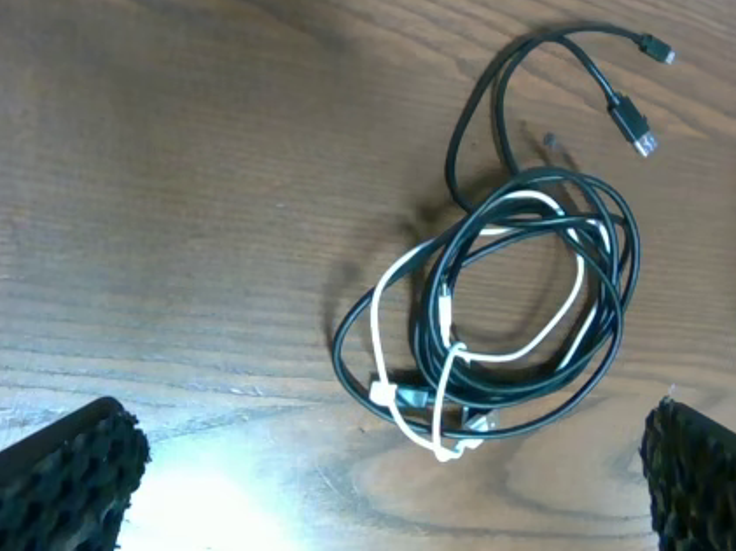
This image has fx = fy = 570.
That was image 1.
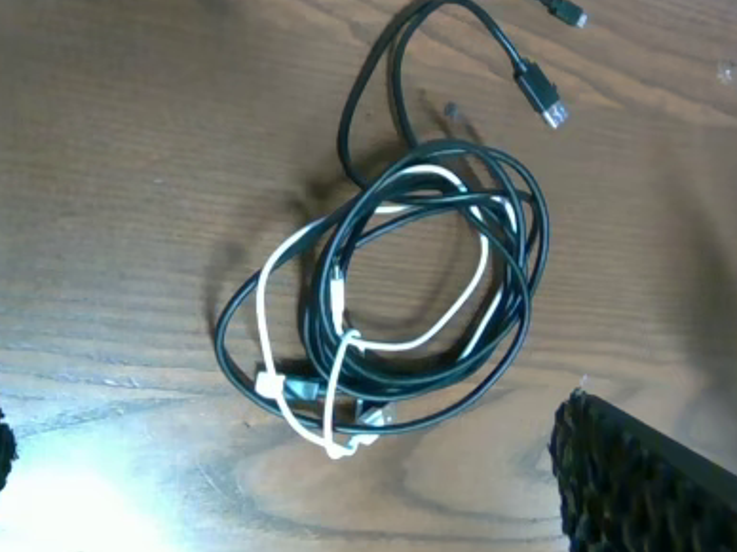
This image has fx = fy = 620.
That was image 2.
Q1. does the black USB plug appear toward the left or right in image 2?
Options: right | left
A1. right

